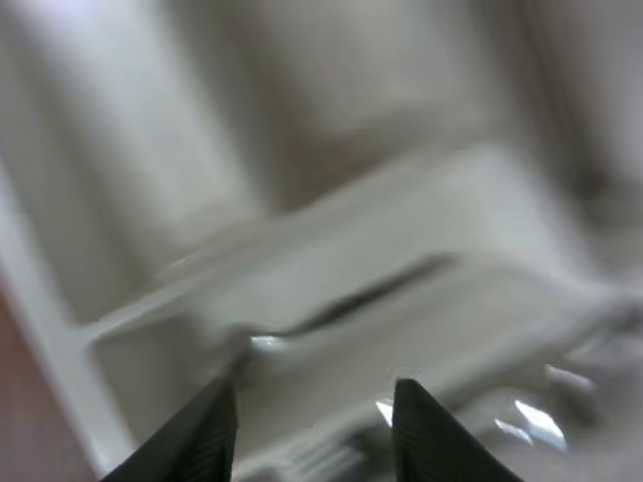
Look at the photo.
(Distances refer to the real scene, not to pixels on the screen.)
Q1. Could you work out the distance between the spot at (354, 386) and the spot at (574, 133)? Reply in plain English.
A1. It's about 16.1 centimetres.

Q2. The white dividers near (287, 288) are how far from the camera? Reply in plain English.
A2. Its depth is about 22.8 centimetres.

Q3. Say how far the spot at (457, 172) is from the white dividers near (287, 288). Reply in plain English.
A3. I get 10.4 centimetres.

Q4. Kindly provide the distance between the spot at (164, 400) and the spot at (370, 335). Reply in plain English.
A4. Around 10.8 centimetres.

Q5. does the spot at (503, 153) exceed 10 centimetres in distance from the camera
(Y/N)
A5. Y

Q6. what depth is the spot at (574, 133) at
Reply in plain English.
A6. 20.3 centimetres or so.

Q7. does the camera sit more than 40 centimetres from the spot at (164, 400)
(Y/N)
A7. N

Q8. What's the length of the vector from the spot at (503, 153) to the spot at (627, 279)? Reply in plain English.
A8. The distance is about 8.5 centimetres.

